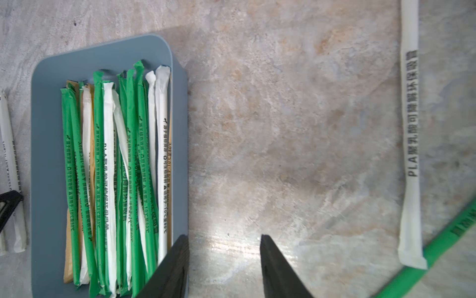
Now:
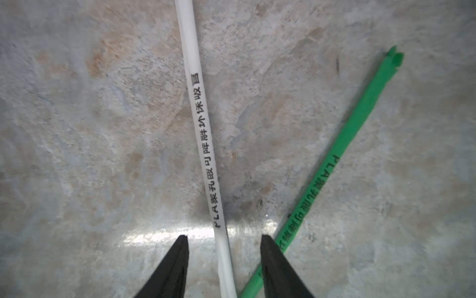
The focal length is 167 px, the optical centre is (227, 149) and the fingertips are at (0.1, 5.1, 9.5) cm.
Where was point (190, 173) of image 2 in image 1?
[385, 130]
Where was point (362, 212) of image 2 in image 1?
out of view
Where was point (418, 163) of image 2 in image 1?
out of view
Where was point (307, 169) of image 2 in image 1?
out of view
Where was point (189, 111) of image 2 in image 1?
[395, 80]
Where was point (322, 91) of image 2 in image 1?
out of view
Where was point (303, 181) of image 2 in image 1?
out of view
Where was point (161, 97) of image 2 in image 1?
[371, 69]
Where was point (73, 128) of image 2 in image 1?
[292, 88]
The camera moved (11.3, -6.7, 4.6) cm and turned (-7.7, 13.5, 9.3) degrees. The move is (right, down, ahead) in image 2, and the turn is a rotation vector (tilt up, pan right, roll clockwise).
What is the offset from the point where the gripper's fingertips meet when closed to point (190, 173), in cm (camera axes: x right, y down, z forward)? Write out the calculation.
In image 1: (385, 130)
Lens distortion: small
With the camera's turn undone = (385, 130) rotated by (7.7, -13.5, -9.3) degrees = (321, 93)
Parallax in x = 321 - 190 = 131 px
Pixels from centre = 321 - 227 = 94 px
Depth = (focal length * move right - pixels from centre * move ahead) / parallax = (167 * 11.3 - 94 * 4.6) / 131 = (1887.1 - 432.4) / 131 = 1454.7 / 131 = 11.1 cm
Right of the camera = (x - centre x) * depth / focal length = (190 - 227) * 11.1 / 167 = -2.5 cm
Down from the camera = (y - centre y) * depth / focal length = (173 - 149) * 11.1 / 167 = 1.6 cm
Offset = (right, down, depth) - fingertips = (-2.5, 1.6, 11.1) - (0.1, 5.1, 9.5) = (-2.6, -3.5, 1.6) cm
Between the fingers? no
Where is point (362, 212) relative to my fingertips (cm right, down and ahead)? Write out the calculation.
In image 1: out of view, so can't triangulate
Estimated depth: about 11.2 cm
Right of the camera: about 9.1 cm
Down from the camera: about 4.0 cm
Offset = (right, down, depth) - fingertips = (9.1, 4.0, 11.2) - (0.1, 5.1, 9.5) = (9.0, -1.1, 1.7) cm
Between the fingers? no
